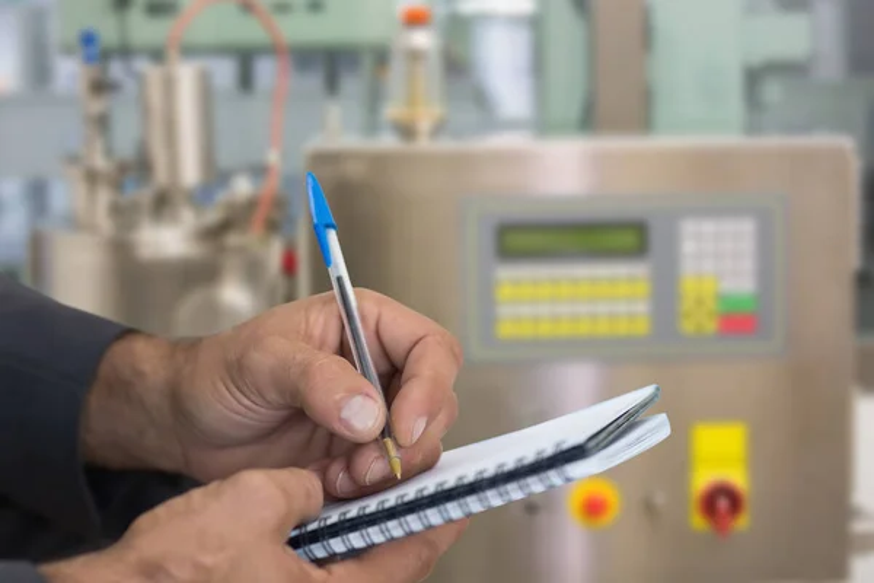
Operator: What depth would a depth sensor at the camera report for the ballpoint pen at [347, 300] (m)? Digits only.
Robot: 0.835
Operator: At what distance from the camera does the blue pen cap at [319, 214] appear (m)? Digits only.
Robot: 0.813
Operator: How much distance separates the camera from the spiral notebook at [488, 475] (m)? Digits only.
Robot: 0.711
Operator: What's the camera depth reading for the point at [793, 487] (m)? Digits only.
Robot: 1.203
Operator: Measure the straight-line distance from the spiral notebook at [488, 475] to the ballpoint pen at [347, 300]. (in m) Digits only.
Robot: 0.159
